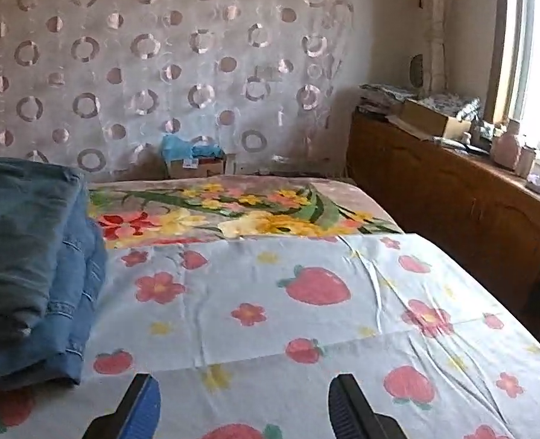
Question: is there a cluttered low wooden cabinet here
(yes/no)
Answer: Yes

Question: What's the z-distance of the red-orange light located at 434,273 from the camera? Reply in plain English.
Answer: This image doesn't seem to have a red-orange light in it.

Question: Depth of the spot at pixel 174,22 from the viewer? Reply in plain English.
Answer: The spot at pixel 174,22 appears at a camera distance of 5.8 ft.

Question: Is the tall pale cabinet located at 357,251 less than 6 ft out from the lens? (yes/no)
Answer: I can't spot any tall pale cabinet.

